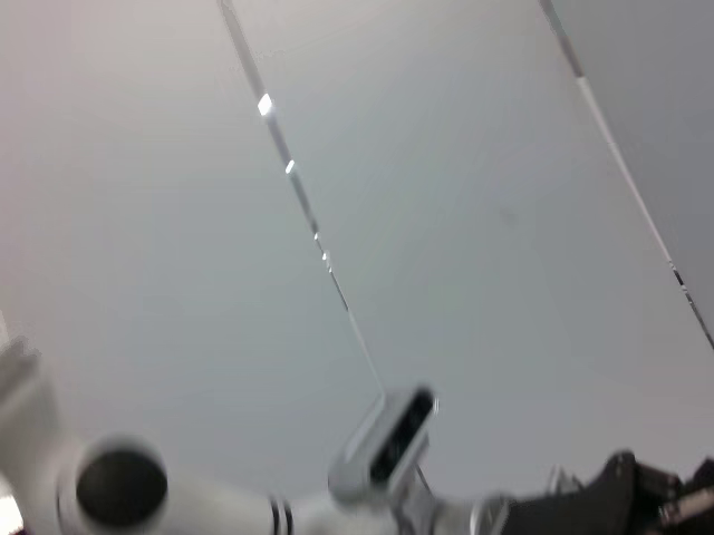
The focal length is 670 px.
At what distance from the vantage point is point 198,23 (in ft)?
2.80

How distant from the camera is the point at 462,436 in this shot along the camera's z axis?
31.54 inches

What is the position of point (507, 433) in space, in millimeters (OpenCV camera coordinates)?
(169, 195, 806)

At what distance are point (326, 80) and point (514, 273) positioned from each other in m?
0.34

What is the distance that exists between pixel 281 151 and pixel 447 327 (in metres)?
0.30

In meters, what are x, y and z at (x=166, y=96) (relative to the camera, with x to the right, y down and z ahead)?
(-0.243, -0.212, 0.836)

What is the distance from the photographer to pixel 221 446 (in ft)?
2.55

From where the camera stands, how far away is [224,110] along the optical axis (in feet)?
2.75

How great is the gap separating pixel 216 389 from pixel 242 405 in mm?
35

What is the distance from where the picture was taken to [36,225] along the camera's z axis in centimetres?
79.9

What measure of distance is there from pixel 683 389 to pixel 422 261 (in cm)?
35.4

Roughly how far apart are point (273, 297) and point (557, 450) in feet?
1.26

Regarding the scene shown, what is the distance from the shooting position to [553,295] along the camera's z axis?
836mm

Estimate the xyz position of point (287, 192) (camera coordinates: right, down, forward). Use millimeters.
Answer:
(-95, -95, 830)

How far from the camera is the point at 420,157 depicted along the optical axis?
2.791 ft

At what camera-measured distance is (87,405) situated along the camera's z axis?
773 millimetres

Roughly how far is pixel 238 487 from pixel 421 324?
0.927ft

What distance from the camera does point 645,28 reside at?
0.81 m
